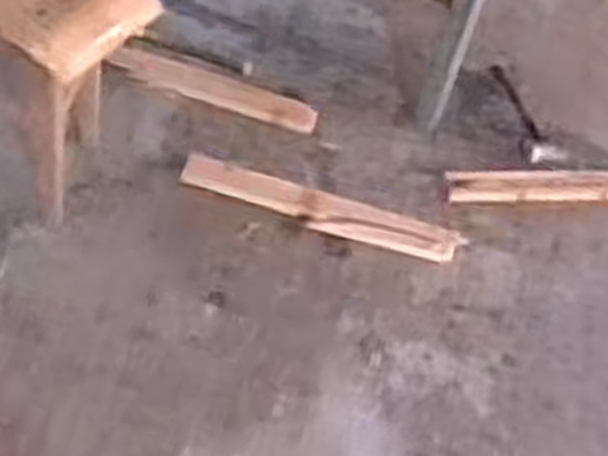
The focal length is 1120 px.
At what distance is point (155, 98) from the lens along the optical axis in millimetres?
1804

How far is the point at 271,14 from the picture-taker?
78.77 inches

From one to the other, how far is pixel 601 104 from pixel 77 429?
3.600 feet

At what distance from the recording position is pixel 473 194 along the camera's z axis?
1816mm

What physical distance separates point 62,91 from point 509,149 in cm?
81.1

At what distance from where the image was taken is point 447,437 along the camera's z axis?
154.6 centimetres

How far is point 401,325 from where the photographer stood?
1639 millimetres

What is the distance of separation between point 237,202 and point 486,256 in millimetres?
391

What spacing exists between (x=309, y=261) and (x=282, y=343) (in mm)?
150

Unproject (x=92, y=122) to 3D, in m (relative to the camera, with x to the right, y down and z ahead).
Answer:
(-0.321, -0.159, 1.685)

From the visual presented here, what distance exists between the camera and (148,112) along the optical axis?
5.903 ft

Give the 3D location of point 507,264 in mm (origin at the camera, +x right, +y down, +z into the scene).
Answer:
(309, 57, 1745)

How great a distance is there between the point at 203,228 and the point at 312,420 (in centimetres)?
35.1

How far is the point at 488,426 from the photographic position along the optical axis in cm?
156.8

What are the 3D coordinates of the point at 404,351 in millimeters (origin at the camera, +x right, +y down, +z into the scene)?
(141, 177, 1612)

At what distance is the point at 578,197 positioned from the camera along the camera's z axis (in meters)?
1.832

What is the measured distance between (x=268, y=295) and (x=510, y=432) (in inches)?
15.31

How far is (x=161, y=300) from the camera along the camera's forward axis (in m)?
1.595
